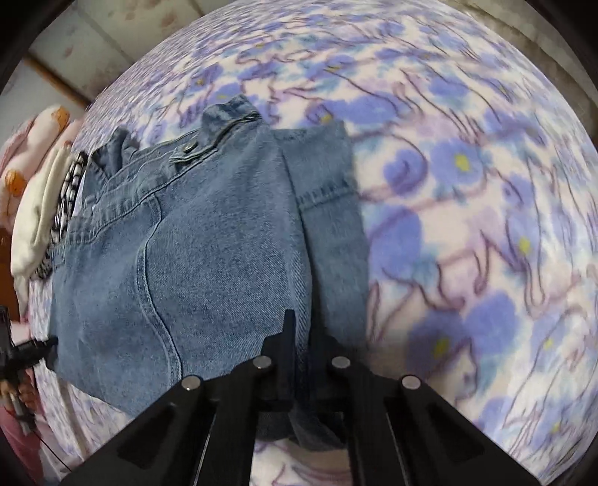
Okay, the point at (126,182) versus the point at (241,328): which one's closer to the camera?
point at (241,328)
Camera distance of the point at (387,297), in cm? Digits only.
11.9
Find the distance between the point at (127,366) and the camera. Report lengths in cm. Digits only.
14.4
